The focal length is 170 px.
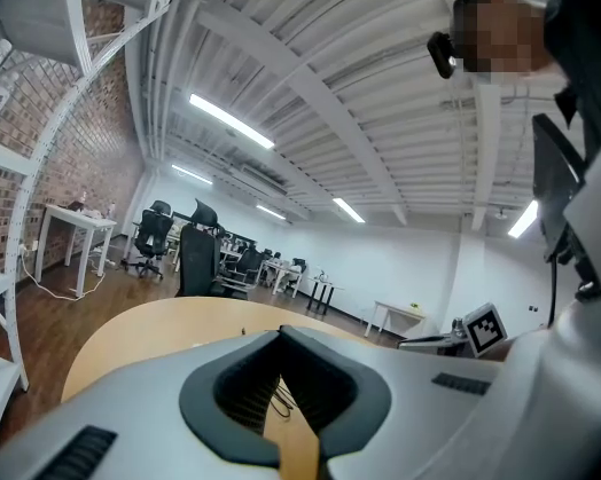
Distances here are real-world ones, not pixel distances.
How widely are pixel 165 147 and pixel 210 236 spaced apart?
347.3 centimetres

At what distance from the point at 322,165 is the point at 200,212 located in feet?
8.524

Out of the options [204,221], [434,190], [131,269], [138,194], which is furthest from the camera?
[138,194]

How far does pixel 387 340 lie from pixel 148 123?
5.835 meters

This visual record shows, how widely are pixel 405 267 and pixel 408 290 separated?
0.491 m

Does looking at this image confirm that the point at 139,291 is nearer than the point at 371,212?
Yes

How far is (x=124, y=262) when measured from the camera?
198.2cm

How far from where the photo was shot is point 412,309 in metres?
2.644

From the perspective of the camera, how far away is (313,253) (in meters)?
5.135

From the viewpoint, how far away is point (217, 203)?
14.073 feet

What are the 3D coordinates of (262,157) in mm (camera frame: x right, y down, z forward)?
(-659, -1485, 2875)

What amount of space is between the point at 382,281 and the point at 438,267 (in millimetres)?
1215

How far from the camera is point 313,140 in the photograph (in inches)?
98.06

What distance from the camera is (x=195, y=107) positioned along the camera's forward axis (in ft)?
6.272

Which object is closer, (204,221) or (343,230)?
(204,221)

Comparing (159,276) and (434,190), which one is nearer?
(159,276)

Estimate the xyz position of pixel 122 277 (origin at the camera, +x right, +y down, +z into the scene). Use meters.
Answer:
(-2.399, 0.504, 1.599)

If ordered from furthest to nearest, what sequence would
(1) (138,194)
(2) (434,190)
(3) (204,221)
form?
(1) (138,194) > (2) (434,190) > (3) (204,221)

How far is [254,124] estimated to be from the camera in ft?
7.732

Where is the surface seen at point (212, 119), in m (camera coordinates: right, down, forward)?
(-1.286, -1.871, 2.137)

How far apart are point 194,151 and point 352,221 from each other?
424.2 centimetres

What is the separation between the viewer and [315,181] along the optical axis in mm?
3733

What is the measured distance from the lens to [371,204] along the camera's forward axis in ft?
11.876
